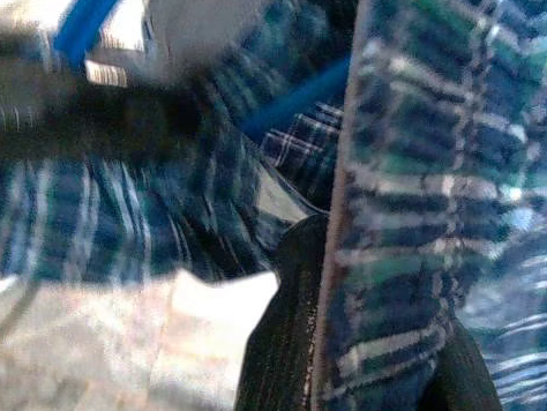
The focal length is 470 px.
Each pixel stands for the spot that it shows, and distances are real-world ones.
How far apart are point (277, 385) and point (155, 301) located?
86.3cm

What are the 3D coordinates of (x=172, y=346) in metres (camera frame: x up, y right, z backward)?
(-0.248, -0.176, -0.827)

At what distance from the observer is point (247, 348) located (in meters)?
0.066

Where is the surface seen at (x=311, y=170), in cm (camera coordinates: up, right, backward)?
(0.9, 1.0, -12.5)

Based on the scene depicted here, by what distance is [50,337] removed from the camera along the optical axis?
2.861 feet

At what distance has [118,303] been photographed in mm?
889

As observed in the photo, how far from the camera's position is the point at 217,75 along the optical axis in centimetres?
13.1

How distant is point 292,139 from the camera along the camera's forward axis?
127 mm

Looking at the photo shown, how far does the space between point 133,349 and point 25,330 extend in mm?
215

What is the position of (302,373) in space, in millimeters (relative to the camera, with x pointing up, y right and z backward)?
(-21, 4, -59)

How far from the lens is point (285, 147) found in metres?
0.129

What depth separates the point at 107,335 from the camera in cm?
85.7

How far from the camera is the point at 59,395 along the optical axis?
0.812 metres

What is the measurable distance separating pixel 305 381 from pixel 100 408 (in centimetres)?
84.8

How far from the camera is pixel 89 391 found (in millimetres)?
808
